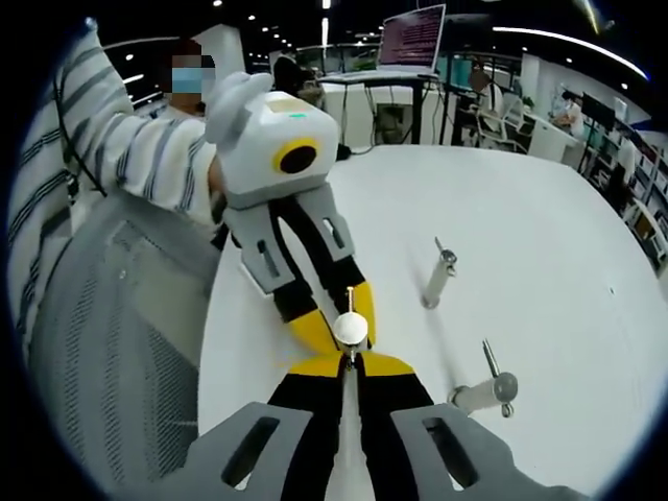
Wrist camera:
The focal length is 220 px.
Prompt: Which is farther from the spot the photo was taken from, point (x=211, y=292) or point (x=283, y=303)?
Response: Point (x=211, y=292), I'd say.

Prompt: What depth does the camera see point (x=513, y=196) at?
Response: 12.5 inches from the camera.

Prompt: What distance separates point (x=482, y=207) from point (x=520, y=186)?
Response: Straight line: 7.1 inches.

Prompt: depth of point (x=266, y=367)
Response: I'd estimate 6.4 inches.

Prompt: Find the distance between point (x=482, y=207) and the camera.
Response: Maybe 11.6 inches.

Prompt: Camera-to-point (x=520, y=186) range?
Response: Point (x=520, y=186) sits about 13.6 inches away.

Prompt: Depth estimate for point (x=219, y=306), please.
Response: About 8.0 inches.

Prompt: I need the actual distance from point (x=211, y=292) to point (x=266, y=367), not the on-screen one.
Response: Roughly 4.7 inches.

